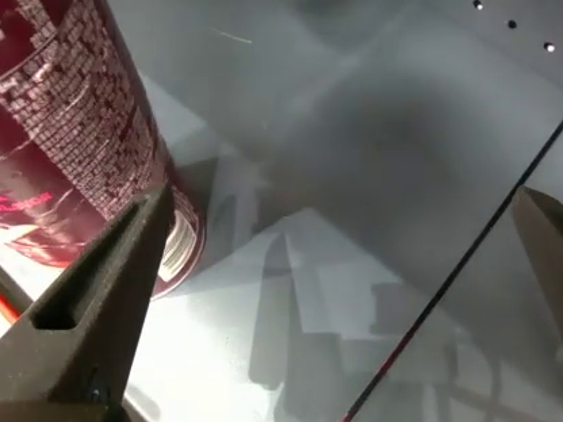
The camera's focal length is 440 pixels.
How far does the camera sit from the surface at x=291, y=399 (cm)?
Approx. 21.4 cm.
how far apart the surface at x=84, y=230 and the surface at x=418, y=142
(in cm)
Approx. 19.3 cm.
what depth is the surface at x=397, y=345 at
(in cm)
Approx. 22.1 cm.
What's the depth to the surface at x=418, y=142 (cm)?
Approx. 26.1 cm.
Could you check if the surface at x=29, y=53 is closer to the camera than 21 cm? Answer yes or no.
Yes.
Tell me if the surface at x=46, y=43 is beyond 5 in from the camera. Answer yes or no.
No.
